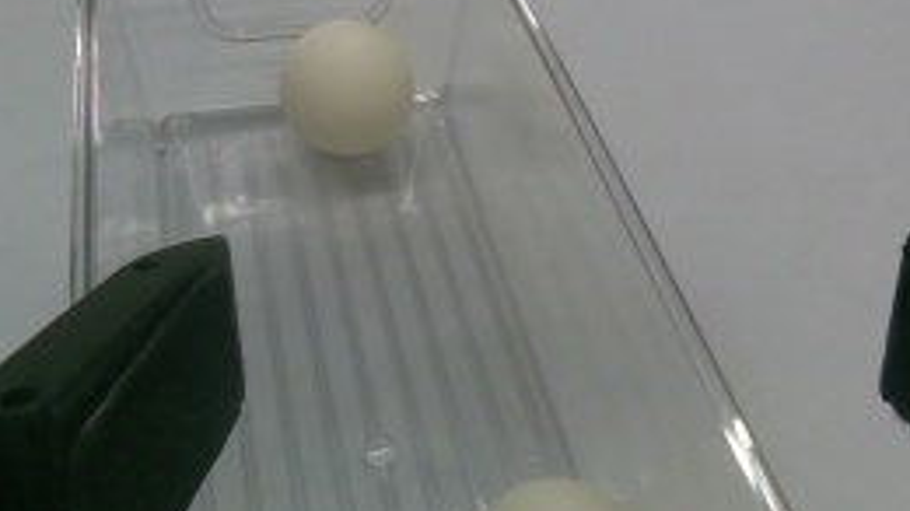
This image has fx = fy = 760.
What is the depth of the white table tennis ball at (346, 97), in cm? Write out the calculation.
Actual size ~ 3.9 cm
Opposite edges: (346, 22), (346, 155)
Size in the image = 155 - 22 = 133 px
Distance from the camera = focal length * actual size / size in the image = 760 * 3.9 / 133 = 22.3 cm
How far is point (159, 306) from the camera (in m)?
0.080
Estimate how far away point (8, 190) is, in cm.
22.0
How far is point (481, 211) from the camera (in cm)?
23.7
